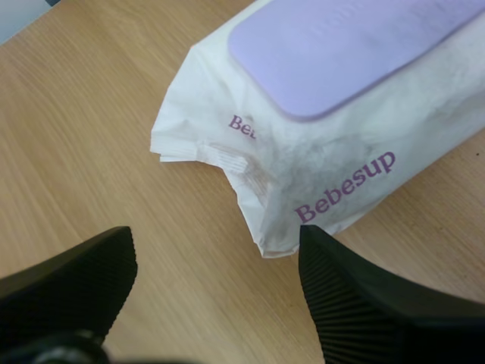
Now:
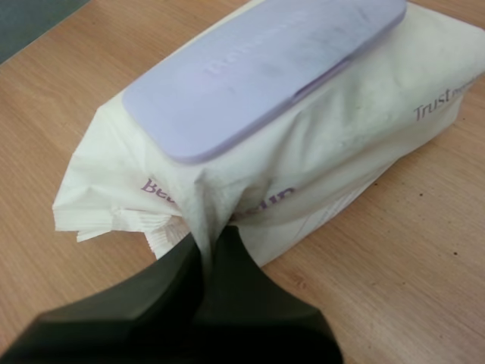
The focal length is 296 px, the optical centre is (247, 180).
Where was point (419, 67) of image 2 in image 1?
out of view
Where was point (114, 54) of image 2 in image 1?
out of view
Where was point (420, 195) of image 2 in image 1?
[477, 154]
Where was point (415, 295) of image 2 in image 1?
[450, 240]
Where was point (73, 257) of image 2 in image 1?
[150, 164]
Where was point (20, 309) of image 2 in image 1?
[107, 198]
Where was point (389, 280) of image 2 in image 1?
[428, 224]
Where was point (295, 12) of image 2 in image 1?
out of view
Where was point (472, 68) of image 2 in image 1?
out of view
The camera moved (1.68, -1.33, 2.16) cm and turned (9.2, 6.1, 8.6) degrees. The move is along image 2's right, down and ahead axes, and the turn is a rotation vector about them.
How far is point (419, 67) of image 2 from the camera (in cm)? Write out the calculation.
Match in image 1: out of view, so can't triangulate
Depth by eye ≈ 12.4 cm
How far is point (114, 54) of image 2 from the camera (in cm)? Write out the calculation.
Match in image 1: out of view, so can't triangulate
Depth by eye ≈ 25.7 cm
